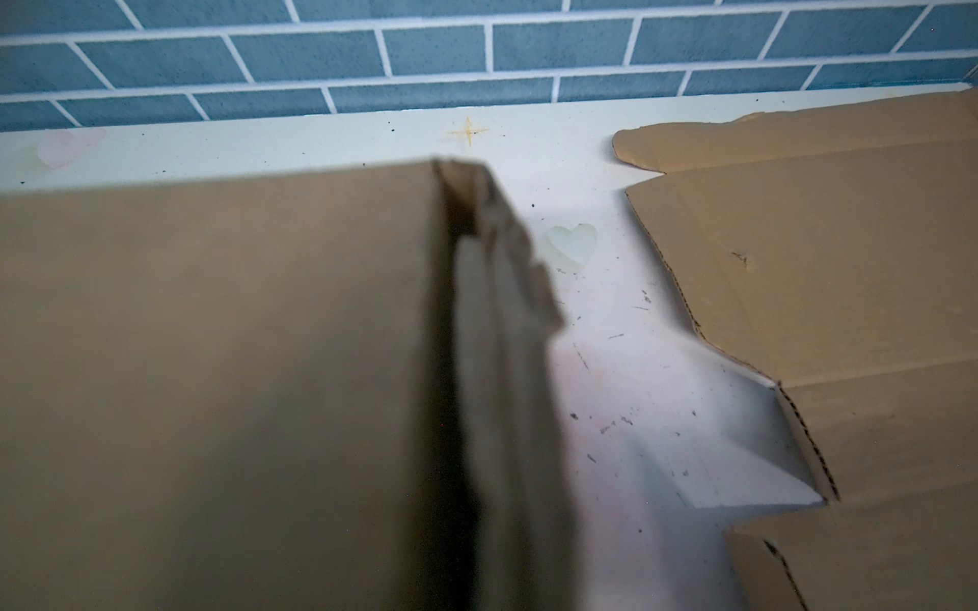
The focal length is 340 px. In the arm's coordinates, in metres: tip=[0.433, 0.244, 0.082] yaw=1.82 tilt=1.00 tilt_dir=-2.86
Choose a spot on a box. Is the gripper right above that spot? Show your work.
Box: pixel (810, 215)
Where the gripper would land: (502, 525)
Error right in the picture ≈ 0.216 m
Error up in the picture ≈ 0.176 m
Picture right, in the arm's axes = (cos(yaw), sin(yaw)) = (cos(1.82), sin(1.82)) = (-0.247, 0.969)
Picture up, in the arm's axes = (-sin(yaw), cos(yaw)) = (-0.969, -0.247)
Move = error right × picture right + error up × picture up = 0.216 × (-0.247, 0.969) + 0.176 × (-0.969, -0.247) = (-0.224, 0.166) m
Goal = tip + move = (0.433, 0.244) + (-0.224, 0.166) = (0.209, 0.410) m
Length of the move = √((-0.224)² + 0.166²) = 0.279 m
Lined up (within 0.02 m)? 0.279 ≥ 0.02, so no
